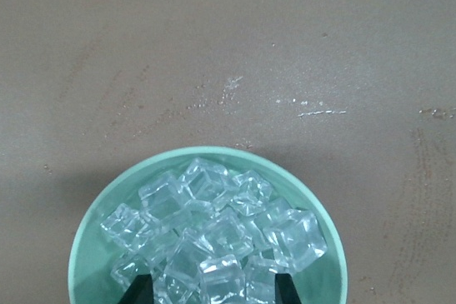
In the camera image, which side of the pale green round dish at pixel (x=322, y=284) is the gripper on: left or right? Left
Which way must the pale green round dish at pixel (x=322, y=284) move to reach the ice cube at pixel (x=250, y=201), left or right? Left
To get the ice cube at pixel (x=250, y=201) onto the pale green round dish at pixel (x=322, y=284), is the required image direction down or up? Down
